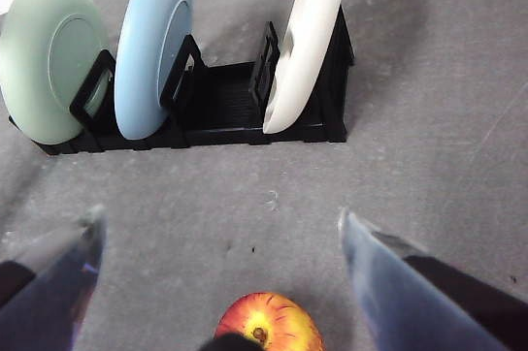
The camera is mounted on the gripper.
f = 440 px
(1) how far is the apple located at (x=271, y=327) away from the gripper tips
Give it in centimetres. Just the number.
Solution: 18.4
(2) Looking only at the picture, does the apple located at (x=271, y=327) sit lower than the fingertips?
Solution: yes
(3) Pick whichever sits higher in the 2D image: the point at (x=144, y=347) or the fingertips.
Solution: the fingertips
